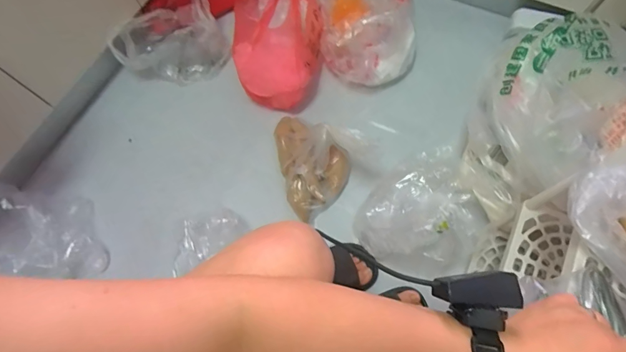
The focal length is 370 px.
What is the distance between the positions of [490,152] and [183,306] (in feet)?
2.206

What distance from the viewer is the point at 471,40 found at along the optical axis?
3.645 feet

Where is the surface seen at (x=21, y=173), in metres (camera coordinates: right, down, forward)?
(-0.741, -0.008, 0.960)

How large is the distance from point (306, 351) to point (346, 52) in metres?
0.821

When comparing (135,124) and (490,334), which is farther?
(135,124)

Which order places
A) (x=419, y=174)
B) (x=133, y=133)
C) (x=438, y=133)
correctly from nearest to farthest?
(x=419, y=174) < (x=133, y=133) < (x=438, y=133)

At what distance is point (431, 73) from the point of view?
111.2 centimetres

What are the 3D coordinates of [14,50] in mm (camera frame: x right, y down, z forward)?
(-583, -248, 730)

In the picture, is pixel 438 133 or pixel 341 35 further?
pixel 438 133

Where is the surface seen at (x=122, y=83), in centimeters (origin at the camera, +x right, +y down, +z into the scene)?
(-52.8, -25.7, 102.8)

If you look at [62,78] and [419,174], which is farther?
[62,78]

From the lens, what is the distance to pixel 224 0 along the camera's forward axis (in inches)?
44.09

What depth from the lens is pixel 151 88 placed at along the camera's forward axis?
103.0 centimetres

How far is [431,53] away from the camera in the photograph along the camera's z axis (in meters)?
1.099

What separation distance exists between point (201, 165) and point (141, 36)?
1.293 feet

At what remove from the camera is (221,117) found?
3.563 ft

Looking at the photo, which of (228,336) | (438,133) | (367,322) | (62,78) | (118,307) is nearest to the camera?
(118,307)

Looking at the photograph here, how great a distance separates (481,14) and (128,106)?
1082 millimetres

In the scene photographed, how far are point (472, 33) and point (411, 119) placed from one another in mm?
327

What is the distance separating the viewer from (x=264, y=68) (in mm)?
860

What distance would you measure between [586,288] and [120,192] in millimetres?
1004

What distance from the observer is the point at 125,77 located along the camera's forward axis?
1.024m

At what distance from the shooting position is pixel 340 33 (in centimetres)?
93.8
